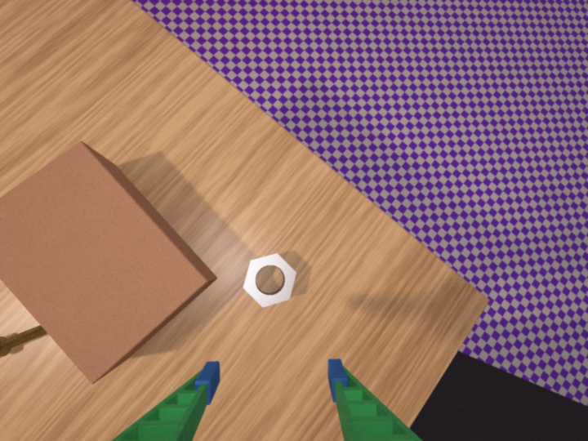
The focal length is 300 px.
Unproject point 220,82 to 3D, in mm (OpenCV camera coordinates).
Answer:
(-70, -131, 281)

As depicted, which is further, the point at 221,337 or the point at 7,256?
the point at 221,337

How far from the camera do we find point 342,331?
0.854ft

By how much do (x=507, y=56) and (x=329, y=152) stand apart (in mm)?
811

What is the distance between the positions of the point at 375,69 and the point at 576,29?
88.2 cm

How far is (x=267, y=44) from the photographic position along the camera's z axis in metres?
1.008

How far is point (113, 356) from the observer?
0.617 ft

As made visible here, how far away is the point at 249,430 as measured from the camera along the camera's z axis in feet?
0.786

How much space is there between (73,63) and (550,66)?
154.0 cm

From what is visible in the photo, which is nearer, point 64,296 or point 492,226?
point 64,296

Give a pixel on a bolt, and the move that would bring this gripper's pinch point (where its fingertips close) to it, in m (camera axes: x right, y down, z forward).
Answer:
(19, 339), offset (-0.195, 0.020, 0.084)

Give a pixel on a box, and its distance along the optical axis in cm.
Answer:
(94, 260), 19.5 cm

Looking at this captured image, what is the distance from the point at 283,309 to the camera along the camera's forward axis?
257 mm

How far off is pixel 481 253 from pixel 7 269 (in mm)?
1140

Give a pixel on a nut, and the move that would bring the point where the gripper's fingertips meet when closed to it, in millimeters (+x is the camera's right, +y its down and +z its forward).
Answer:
[275,296], offset (-6, -8, 102)

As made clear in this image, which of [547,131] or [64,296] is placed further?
[547,131]

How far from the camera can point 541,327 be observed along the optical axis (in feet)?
3.197

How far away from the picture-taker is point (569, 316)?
3.258 ft

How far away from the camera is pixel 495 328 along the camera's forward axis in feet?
3.133

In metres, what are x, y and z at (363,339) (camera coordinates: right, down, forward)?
(0.061, 0.105, 0.261)
